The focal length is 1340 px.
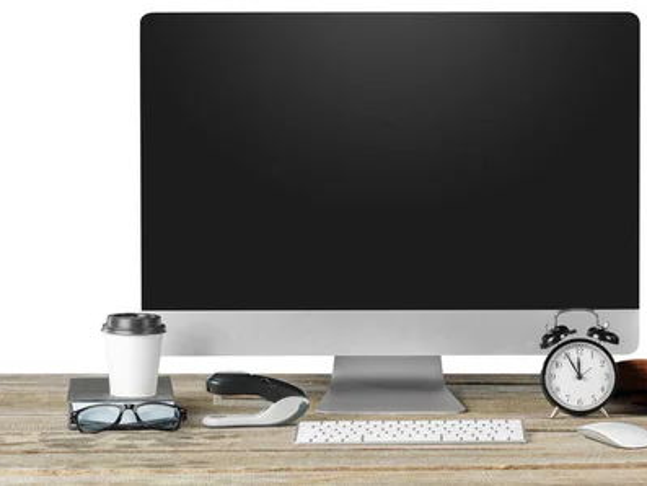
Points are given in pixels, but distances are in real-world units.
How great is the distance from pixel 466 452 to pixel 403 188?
66 cm

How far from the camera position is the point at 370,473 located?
229cm

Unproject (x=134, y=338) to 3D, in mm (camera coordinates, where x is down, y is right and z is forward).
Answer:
(194, -386, 2753)

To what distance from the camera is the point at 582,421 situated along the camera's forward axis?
268cm

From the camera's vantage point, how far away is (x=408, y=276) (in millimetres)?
2858

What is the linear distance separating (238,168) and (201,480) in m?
0.80

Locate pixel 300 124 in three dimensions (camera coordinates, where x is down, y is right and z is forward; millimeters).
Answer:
(-250, -48, 2844)

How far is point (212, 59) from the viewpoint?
2850 mm

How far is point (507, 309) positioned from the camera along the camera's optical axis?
113 inches

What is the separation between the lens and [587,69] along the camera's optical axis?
2842 millimetres

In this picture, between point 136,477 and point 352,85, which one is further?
point 352,85

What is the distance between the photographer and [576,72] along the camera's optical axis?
112 inches

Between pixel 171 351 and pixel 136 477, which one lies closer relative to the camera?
pixel 136 477

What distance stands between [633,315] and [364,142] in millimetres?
686

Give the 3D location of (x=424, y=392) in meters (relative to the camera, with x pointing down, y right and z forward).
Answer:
(0.32, 0.22, 2.91)

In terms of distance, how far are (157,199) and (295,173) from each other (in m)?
0.30

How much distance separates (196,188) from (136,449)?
63 cm

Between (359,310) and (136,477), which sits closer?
(136,477)

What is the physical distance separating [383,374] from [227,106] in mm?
683

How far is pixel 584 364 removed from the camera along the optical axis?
9.02 feet

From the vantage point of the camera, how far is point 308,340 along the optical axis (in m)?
2.87
